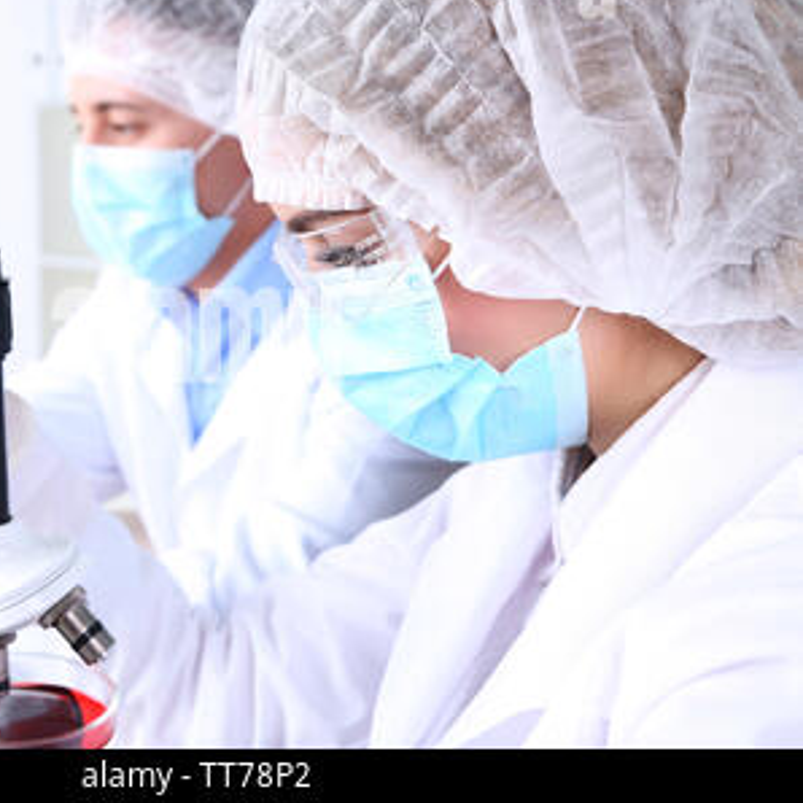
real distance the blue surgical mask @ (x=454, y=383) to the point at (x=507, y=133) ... 5.1 inches
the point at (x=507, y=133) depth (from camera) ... 29.8 inches
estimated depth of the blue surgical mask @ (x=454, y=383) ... 32.8 inches
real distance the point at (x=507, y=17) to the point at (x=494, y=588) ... 12.5 inches
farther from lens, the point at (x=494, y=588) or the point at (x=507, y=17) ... The point at (x=494, y=588)
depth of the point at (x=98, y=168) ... 47.4 inches
